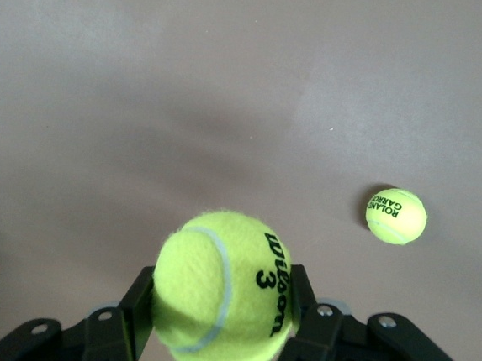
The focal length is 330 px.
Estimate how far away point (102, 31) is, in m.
0.453
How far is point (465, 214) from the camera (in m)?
0.420
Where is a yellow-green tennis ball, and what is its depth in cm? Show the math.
Position in the image: (395, 211)
Edges: (383, 191), (409, 242)
Span in pixels = √((409 − 383)² + (242 − 191)²) = 57 px
Real span ≈ 6.5 cm
Depth = focal length × real span / span in pixels = 330 × 6.5 / 57 = 37.6 cm
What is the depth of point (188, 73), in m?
0.444
